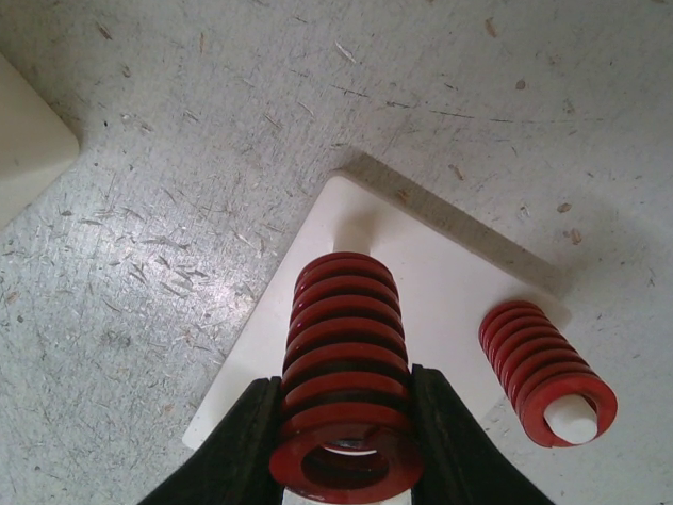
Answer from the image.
**Question:** Please report the distance between the lens and point [89, 22]. Answer in metres. Reply in plain English.
**Answer:** Roughly 0.155 m from the viewpoint.

**Question:** Give me the range from the camera to point [409, 391]. Answer in metres. Reply in plain English.
**Answer:** That's 0.085 m.

**Question:** need distance point [409, 391] to point [366, 291]
Answer in metres. Reply in plain English.
**Answer:** Roughly 0.030 m.

**Question:** Tell me if point [505, 220] is nearer to the camera than 0.3 m. Return a boolean.
**Answer:** true

**Question:** I want to know how far point [296, 271] is from the camera. Answer in metres. Reply in plain English.
**Answer:** About 0.174 m from the camera.

**Question:** Order point [212, 196] and point [366, 291] by distance to the camera: which is closest? Reply in plain English.
**Answer:** That's point [366, 291].

**Question:** Give me the range from the camera to point [327, 430]. Answer in metres. Reply in plain English.
**Answer:** The depth is 0.076 m.

